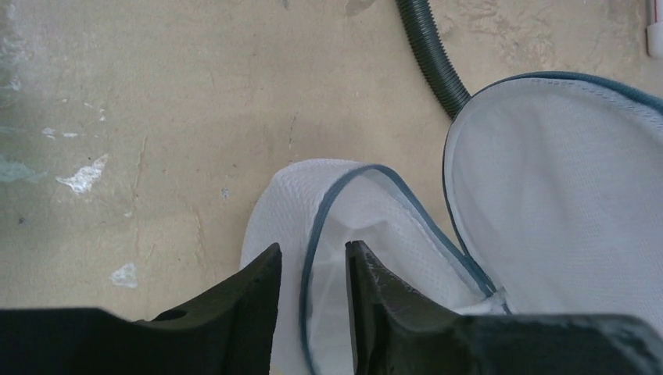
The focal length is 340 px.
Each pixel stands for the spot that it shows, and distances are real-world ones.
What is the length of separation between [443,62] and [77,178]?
298 millimetres

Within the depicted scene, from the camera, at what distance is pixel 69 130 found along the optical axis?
20.9cm

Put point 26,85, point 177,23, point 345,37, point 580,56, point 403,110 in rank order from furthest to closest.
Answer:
point 580,56
point 403,110
point 345,37
point 177,23
point 26,85

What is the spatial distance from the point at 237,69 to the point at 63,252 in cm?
16.8

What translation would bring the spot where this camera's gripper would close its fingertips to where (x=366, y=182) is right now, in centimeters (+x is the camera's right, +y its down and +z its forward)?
(2.7, -3.0, 6.7)

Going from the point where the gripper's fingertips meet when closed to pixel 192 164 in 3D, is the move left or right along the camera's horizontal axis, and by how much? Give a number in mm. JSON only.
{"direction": "left", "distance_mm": 95}

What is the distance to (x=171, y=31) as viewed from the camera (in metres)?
0.230

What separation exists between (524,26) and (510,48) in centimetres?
3.6

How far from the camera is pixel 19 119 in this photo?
199 millimetres

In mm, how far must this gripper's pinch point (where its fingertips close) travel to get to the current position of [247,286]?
58

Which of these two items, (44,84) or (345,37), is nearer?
(44,84)

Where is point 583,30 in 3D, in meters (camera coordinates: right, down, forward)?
(0.312, -0.203, 0.419)

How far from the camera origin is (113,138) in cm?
21.9

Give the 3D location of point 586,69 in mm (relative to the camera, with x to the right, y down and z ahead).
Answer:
(320, -155, 424)

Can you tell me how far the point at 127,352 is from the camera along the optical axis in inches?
1.66

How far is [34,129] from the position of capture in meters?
0.202

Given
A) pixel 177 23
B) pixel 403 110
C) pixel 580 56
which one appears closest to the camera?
pixel 177 23

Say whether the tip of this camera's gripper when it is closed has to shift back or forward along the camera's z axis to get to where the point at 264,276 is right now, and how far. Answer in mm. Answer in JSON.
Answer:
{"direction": "back", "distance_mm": 42}

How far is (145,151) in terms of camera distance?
0.227 meters

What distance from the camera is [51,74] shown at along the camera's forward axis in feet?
0.670

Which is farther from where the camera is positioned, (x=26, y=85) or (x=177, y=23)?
(x=177, y=23)

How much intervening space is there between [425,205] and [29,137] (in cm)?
30.4

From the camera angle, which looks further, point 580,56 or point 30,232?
point 580,56

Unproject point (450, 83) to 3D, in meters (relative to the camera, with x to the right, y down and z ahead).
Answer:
(0.105, -0.099, 0.308)

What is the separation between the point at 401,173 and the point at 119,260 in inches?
9.19

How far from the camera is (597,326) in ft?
0.109

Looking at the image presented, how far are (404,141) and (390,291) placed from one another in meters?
0.241
